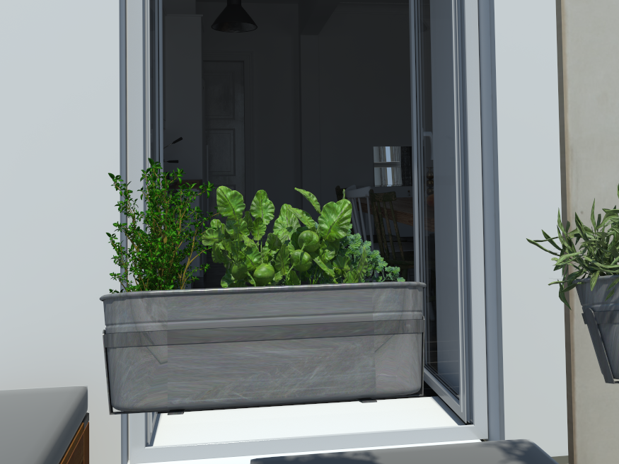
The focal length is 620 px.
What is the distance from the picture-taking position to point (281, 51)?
25.5ft

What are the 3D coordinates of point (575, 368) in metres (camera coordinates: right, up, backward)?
(0.84, -0.42, -2.05)

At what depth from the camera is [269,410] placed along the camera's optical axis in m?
2.52

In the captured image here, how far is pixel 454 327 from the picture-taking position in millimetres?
12217

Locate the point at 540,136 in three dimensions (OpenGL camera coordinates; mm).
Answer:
(769, 316, -2060)

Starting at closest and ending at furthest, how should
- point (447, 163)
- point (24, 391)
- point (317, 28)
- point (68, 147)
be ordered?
point (24, 391)
point (68, 147)
point (317, 28)
point (447, 163)

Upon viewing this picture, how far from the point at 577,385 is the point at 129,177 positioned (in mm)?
1566

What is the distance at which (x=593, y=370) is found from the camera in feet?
6.75

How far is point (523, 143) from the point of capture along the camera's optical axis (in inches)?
80.8

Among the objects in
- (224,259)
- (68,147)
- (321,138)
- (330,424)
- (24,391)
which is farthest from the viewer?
(321,138)

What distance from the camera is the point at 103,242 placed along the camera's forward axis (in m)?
1.89

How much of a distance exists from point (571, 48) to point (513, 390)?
1121mm

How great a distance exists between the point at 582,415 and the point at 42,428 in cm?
158

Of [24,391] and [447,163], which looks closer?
[24,391]

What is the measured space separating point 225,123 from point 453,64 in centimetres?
588

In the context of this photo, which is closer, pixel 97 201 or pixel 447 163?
pixel 97 201

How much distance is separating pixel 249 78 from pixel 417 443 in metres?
6.22

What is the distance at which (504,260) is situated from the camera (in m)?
2.08

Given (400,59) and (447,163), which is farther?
(447,163)

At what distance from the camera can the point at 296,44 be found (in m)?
7.80

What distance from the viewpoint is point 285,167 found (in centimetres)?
794

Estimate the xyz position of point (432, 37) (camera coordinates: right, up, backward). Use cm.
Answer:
(245, 384, -1204)

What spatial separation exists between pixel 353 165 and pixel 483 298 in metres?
5.95
